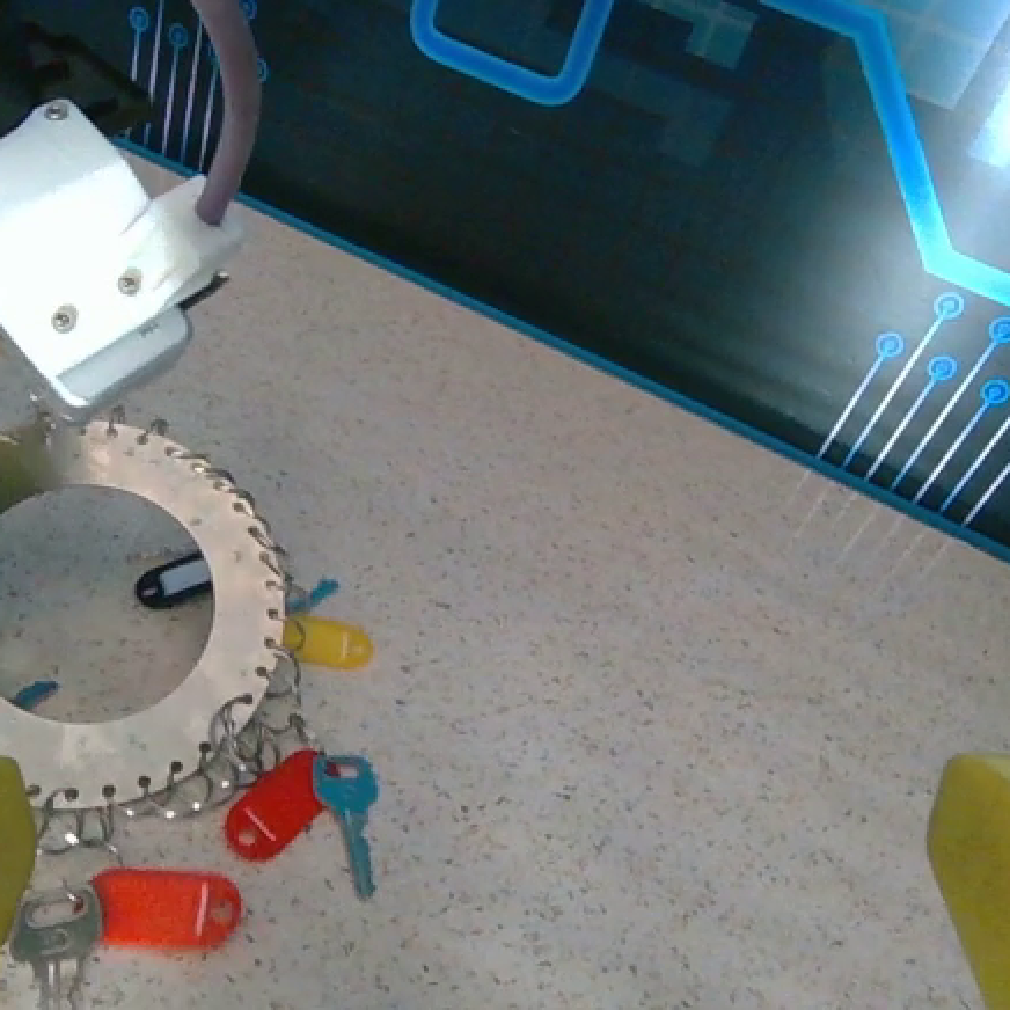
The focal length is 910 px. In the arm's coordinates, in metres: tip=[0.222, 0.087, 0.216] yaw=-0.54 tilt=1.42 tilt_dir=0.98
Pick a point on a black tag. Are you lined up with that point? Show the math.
Black tag: at (172, 582)
Spot straight below the gripper: below the image
Error right in the image ≈ -0.068 m
Error up in the image ≈ 0.215 m
Image right, in the arm's axes = (cos(yaw), sin(yaw)) = (cos(-0.54), sin(-0.54)) = (0.858, -0.514)
Image up, in the arm's axes = (-sin(yaw), cos(yaw)) = (0.514, 0.858)
Move = error right × image right + error up × image up = -0.068 × (0.858, -0.514) + 0.215 × (0.514, 0.858) = (0.052, 0.219) m
Goal = tip + move = (0.222, 0.087) + (0.052, 0.219) = (0.274, 0.306) m
Distance to move = √(0.052² + 0.219²) = 0.225 m
Lined up (within 0.02 m)? 0.225 ≥ 0.02, so no
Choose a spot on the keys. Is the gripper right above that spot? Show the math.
Keys: at (269, 809)
Spot straight below the gripper: below the image
Error right in the image ≈ -0.012 m
Error up in the image ≈ 0.128 m
Image right, in the arm's axes = (cos(yaw), sin(yaw)) = (cos(-0.54), sin(-0.54)) = (0.858, -0.514)
Image up, in the arm's axes = (-sin(yaw), cos(yaw)) = (0.514, 0.858)
Move = error right × image right + error up × image up = -0.012 × (0.858, -0.514) + 0.128 × (0.514, 0.858) = (0.055, 0.116) m
Goal = tip + move = (0.222, 0.087) + (0.055, 0.116) = (0.277, 0.203) m
Distance to move = √(0.055² + 0.116²) = 0.128 m
Lined up (within 0.02 m)? 0.128 ≥ 0.02, so no
